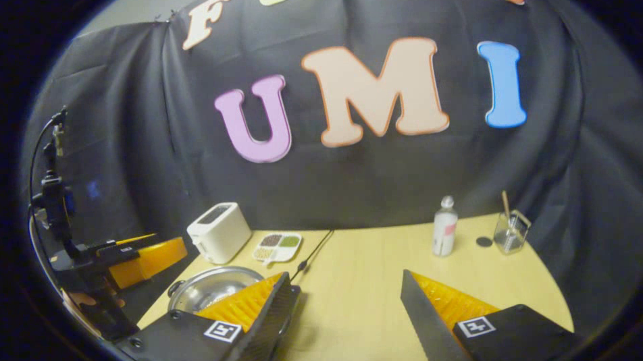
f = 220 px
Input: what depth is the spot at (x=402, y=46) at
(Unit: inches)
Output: ~17 inches
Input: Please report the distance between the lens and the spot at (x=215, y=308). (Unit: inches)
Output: ~3 inches
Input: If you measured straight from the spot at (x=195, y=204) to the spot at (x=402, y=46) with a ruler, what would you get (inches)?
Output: ~38 inches
